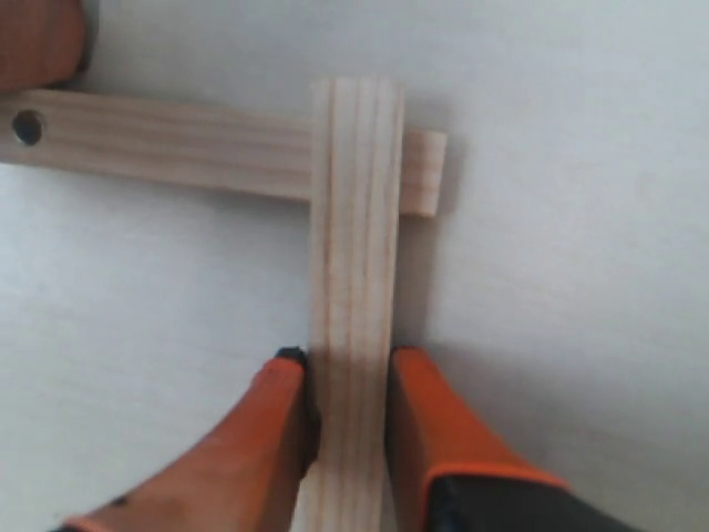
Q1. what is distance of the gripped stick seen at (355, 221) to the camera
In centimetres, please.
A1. ~10.1 centimetres.

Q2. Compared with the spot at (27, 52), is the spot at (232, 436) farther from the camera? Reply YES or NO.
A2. NO.

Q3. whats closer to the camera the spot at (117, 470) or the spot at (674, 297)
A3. The spot at (674, 297).

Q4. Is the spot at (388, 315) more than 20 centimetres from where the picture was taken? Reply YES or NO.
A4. NO.

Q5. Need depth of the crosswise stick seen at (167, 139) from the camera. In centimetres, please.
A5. ~10.8 centimetres.

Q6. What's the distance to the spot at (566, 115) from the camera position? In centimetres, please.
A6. ~11.1 centimetres.

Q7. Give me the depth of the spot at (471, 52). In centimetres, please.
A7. ~11.3 centimetres.

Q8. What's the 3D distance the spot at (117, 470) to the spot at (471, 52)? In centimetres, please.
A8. ~13.0 centimetres.

